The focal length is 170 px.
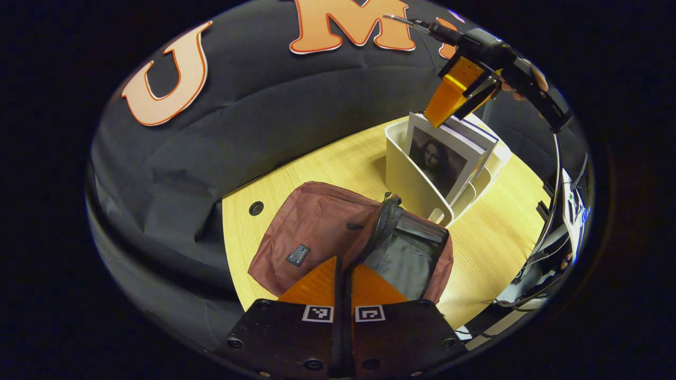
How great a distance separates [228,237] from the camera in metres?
0.409

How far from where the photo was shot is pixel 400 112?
21.53 inches

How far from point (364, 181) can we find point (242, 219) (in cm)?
37.0

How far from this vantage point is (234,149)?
376 mm

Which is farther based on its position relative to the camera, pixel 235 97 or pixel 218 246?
pixel 218 246

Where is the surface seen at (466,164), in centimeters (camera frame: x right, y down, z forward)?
(18.3, -4.5, 18.5)

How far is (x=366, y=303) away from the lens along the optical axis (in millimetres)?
77

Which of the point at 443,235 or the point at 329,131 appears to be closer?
the point at 443,235

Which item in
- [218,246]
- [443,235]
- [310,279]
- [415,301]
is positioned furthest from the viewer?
[218,246]

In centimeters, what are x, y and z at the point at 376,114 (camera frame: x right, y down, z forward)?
(13.2, -30.1, 50.8)

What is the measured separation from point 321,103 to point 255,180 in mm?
337

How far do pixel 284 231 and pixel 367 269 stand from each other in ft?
0.613

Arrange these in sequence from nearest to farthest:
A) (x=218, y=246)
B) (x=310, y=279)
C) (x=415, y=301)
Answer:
(x=415, y=301) < (x=310, y=279) < (x=218, y=246)

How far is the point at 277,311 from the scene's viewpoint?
0.204ft

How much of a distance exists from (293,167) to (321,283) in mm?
448

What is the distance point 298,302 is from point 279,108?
1.381 feet

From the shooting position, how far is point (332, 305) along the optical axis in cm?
7.4

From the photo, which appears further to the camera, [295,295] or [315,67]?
[315,67]

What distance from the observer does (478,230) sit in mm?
285

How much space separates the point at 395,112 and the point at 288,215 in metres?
0.552

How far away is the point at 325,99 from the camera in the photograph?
37.7cm

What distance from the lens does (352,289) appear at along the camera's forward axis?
0.304 ft

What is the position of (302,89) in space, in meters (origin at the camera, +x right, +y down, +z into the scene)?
(-0.083, -0.277, 0.324)
